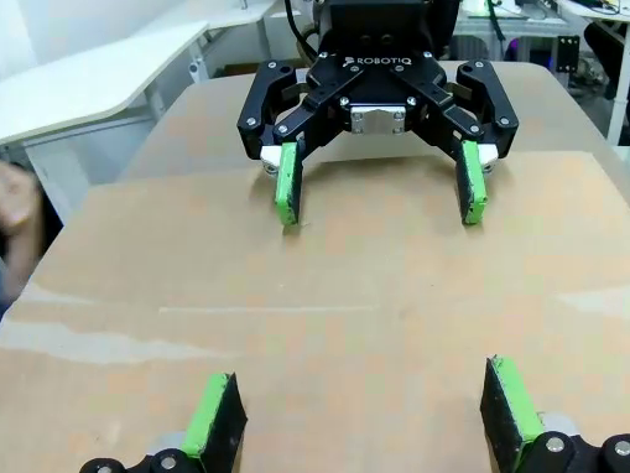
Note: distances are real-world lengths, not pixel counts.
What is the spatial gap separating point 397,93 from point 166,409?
0.624 feet

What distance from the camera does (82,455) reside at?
0.15m

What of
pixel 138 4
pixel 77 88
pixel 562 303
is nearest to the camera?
pixel 562 303

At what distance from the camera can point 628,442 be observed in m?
0.08

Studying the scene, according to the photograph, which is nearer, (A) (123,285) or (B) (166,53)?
(A) (123,285)

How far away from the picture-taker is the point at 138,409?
0.16 meters

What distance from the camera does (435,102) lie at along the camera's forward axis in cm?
21.7

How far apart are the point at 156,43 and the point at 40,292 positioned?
1.02 m

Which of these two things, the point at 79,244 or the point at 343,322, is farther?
the point at 79,244

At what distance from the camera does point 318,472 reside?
0.14 metres

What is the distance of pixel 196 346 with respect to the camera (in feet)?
0.60

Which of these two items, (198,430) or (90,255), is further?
(90,255)

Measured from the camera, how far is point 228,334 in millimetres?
186

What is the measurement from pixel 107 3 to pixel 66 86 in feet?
3.96

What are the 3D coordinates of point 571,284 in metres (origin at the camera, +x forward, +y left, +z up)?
(0.176, -0.114, -0.020)

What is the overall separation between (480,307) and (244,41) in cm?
303.9

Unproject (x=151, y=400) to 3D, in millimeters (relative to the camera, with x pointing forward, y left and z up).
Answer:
(165, 67, -65)

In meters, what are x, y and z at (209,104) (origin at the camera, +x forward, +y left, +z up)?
(0.658, 0.163, 0.204)

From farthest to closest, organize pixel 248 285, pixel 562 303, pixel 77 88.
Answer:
pixel 77 88, pixel 248 285, pixel 562 303

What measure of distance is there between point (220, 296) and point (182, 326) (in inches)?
0.90

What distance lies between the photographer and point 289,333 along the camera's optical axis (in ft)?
0.60

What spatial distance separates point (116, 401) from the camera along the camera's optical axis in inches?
6.53

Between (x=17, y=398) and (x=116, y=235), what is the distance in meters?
0.11
